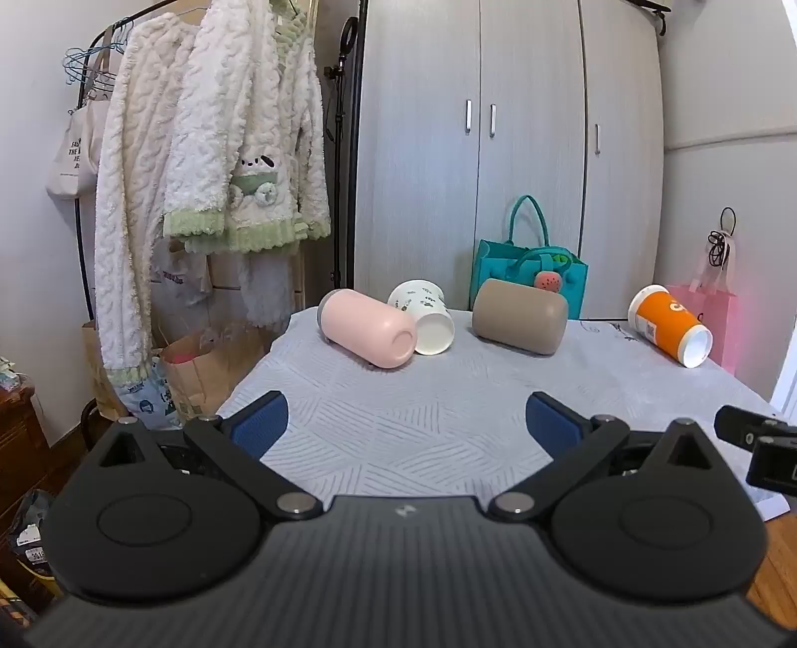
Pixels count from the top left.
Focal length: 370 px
Operator: Shifting the orange paper cup located at (657, 316) which way, right or left in the camera view, would widen the horizontal gap between it and the pink cup located at (380, 334)?
[A] right
[B] left
Robot: A
Operator: Suppose the pink cup located at (380, 334) is dragged straight away from the orange paper cup located at (657, 316). Which way does it move in the camera's view, right or left?
[A] right
[B] left
Robot: B
